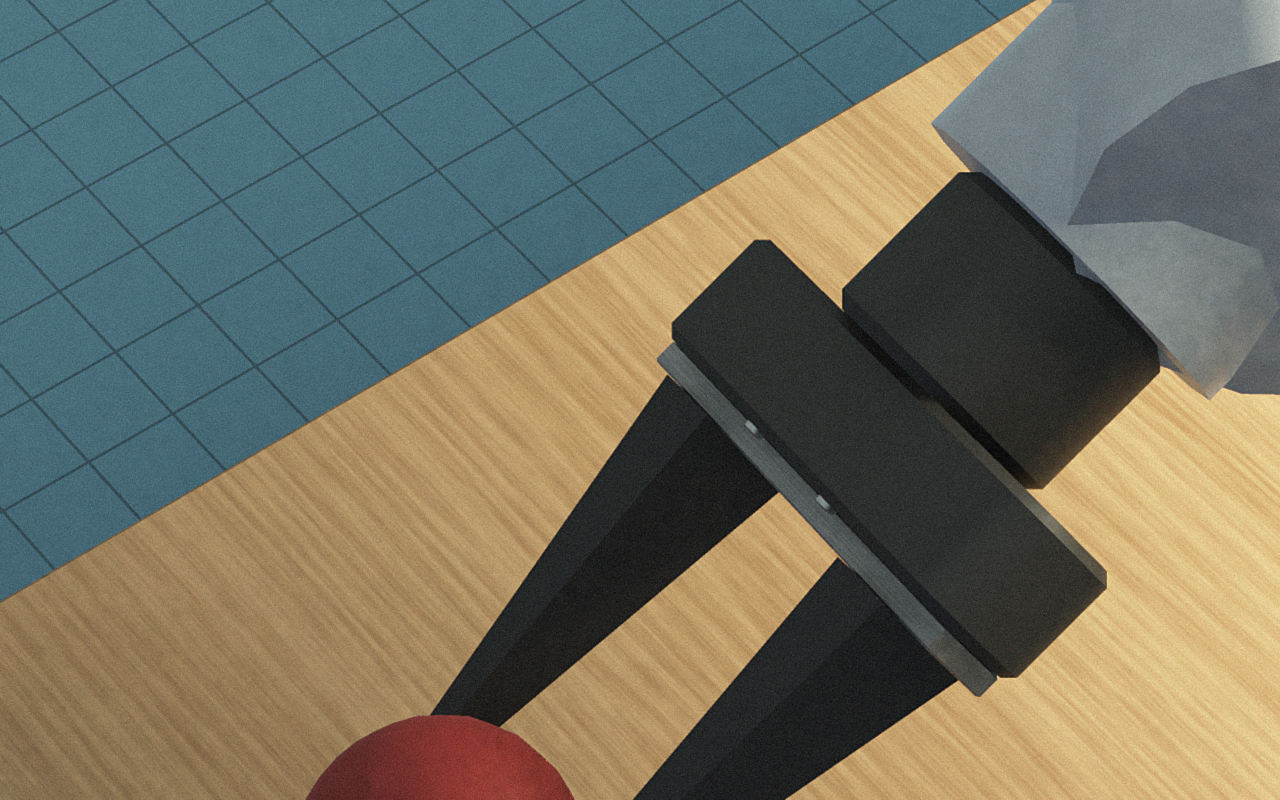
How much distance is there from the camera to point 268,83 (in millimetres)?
2150

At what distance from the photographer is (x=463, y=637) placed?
1.207 metres

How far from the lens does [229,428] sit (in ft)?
6.648

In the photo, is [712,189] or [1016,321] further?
[712,189]

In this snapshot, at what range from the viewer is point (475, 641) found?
120.6cm

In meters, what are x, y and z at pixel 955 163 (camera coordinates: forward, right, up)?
(1.309, 0.085, 0.064)

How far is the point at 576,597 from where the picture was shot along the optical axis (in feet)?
3.425

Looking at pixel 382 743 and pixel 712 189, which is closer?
pixel 382 743

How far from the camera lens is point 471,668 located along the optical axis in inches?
41.29

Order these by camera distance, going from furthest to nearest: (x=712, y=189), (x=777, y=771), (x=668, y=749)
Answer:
(x=712, y=189) → (x=668, y=749) → (x=777, y=771)

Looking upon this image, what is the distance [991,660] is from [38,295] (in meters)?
1.154

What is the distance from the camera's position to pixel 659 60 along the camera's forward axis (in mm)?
2162

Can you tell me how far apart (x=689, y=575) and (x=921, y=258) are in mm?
237

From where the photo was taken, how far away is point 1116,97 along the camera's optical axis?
0.964 meters

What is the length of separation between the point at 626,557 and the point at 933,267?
0.328 feet

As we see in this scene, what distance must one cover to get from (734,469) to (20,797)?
228mm

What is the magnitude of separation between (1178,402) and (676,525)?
9.87 inches

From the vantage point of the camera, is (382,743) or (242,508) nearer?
(382,743)

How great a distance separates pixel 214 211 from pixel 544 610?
108.0cm

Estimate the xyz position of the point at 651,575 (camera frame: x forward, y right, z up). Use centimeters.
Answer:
(105.0, 0.2, -3.8)

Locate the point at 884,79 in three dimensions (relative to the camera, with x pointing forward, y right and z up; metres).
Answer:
(2.157, 0.108, 0.142)

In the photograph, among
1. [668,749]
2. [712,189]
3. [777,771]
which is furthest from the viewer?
[712,189]

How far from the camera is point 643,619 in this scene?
1211 mm
